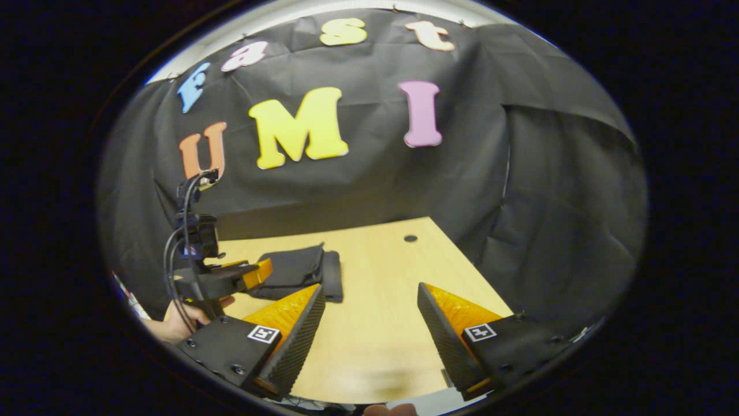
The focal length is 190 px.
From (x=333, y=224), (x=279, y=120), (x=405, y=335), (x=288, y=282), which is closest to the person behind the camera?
(x=405, y=335)

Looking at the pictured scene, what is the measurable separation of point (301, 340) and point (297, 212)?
734mm

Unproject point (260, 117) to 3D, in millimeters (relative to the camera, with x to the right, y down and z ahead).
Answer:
(-436, -430, 545)

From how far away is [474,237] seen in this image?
879mm

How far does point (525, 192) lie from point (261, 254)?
121.9 centimetres

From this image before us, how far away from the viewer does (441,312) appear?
0.315 feet

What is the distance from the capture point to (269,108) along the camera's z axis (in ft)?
1.762

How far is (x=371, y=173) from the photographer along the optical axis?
27.81 inches

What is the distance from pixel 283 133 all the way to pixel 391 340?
81.9 centimetres

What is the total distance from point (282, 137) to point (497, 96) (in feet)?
3.210

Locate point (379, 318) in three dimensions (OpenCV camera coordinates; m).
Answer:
(0.022, 0.292, 0.384)

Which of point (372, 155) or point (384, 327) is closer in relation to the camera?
point (384, 327)

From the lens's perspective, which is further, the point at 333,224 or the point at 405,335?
the point at 333,224

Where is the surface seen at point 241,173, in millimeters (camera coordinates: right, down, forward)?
(-544, -187, 627)

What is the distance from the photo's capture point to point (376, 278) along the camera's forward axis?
0.528 m

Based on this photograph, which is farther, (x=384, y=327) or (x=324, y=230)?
(x=324, y=230)

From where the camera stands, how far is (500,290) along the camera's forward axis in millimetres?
823

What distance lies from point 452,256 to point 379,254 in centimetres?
25.8

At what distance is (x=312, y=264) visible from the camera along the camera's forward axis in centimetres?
49.9

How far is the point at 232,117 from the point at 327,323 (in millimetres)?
917

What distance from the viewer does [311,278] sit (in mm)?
458

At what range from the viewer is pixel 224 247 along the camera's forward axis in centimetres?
72.2

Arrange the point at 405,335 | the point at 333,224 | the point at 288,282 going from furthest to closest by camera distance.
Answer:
the point at 333,224, the point at 288,282, the point at 405,335
